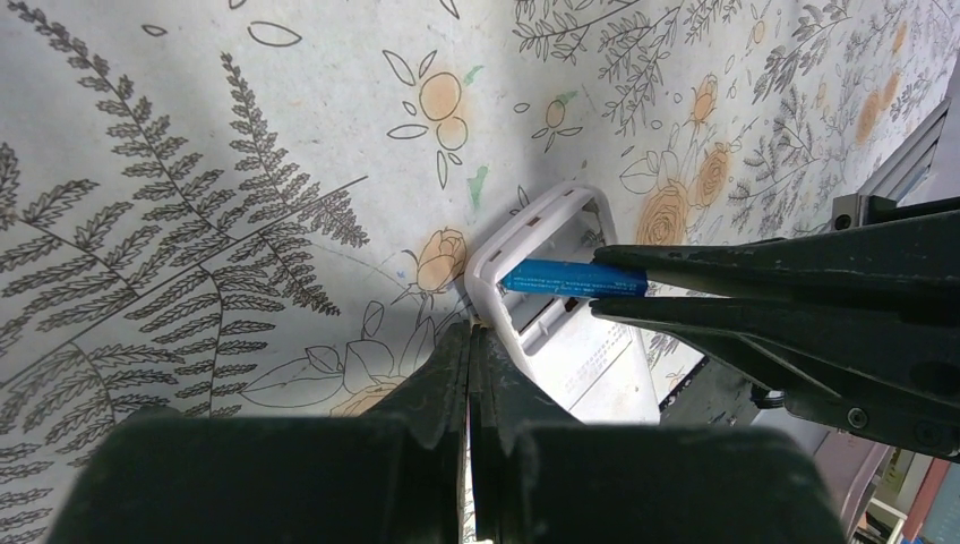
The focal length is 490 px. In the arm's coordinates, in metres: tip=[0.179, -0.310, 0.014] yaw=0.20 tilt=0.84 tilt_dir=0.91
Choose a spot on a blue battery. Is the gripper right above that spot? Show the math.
Blue battery: at (577, 280)
Where the gripper would land: (464, 332)
Error right in the picture ≈ 0.025 m
Error up in the picture ≈ 0.017 m
Picture right, in the arm's axes = (cos(yaw), sin(yaw)) = (cos(0.20), sin(0.20)) = (0.980, 0.199)
Picture up, in the arm's axes = (-sin(yaw), cos(yaw)) = (-0.199, 0.980)
Move = error right · picture right + error up · picture up = 0.025 · (0.980, 0.199) + 0.017 · (-0.199, 0.980) = (0.021, 0.022) m
New position = tip + move = (0.179, -0.310) + (0.021, 0.022) = (0.200, -0.288) m
Distance to move = √(0.021² + 0.022²) = 0.030 m
Lined up (within 0.02 m)? 0.030 ≥ 0.02, so no
